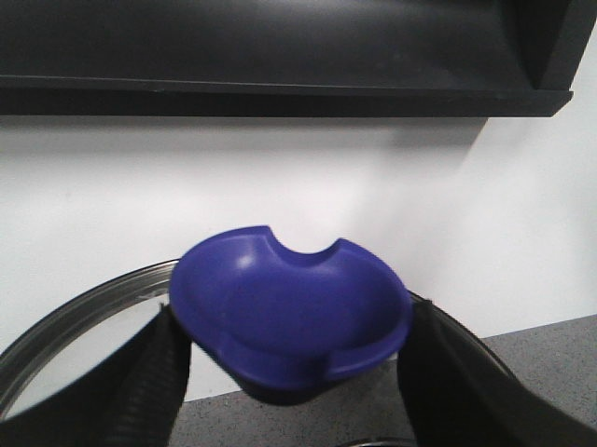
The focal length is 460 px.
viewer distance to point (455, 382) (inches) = 3.3
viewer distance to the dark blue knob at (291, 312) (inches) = 4.6
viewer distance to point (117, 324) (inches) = 15.4
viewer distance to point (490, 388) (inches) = 3.1
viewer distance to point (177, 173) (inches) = 13.9
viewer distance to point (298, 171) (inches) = 15.4
